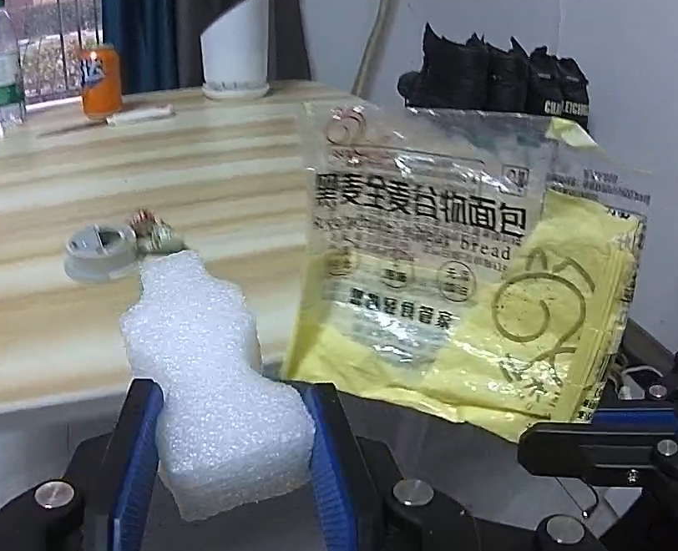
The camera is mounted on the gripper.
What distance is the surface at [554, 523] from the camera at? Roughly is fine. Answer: 3 in.
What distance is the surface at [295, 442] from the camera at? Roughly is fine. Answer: 4 in.
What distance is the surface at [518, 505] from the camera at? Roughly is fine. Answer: 30 in.
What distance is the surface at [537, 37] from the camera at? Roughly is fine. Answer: 49 in.
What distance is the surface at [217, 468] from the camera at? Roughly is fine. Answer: 4 in.
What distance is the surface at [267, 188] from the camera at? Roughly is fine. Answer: 19 in.
